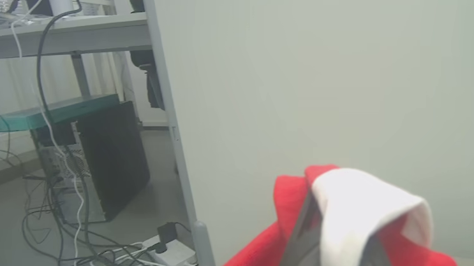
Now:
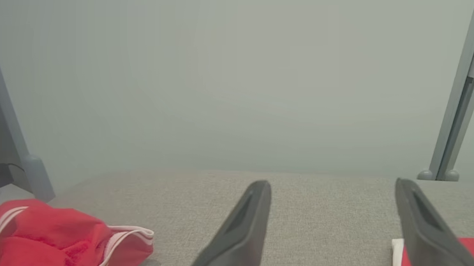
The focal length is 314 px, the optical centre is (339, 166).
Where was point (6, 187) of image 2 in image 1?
[172, 242]
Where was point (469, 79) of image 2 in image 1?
out of view
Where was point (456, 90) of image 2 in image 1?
out of view
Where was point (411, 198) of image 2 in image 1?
moved
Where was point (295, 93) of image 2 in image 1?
[431, 164]
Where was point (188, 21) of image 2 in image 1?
[333, 105]
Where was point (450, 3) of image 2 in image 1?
out of view
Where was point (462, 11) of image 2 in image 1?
out of view
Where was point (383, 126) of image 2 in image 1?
out of view
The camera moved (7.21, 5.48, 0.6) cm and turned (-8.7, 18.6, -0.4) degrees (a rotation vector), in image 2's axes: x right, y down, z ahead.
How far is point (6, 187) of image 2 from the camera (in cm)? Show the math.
In image 1: (172, 242)
Lens distortion: too large to triangulate
Depth by eye ~ 91.5 cm
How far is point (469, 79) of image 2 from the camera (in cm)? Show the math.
In image 1: out of view, so can't triangulate
Depth by eye ~ 73.7 cm
